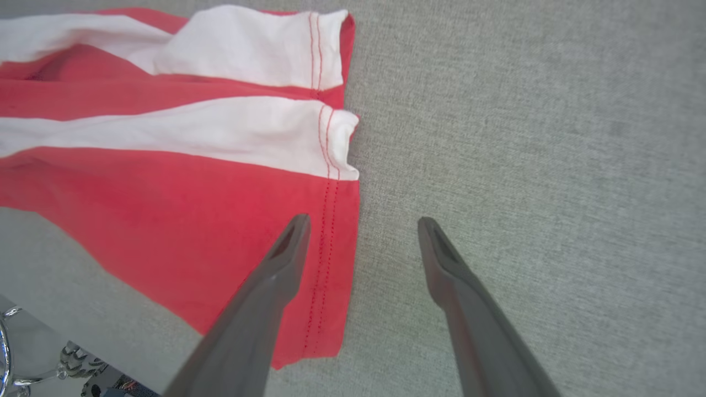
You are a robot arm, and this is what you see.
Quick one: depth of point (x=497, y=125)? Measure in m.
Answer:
Roughly 0.123m from the viewpoint.
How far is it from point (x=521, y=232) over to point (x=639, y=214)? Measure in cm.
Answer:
About 4.8cm, straight-line.
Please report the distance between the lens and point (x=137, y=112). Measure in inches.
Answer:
I'd say 5.9in.
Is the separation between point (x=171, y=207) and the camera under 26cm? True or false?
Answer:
True
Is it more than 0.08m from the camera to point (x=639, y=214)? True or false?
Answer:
True
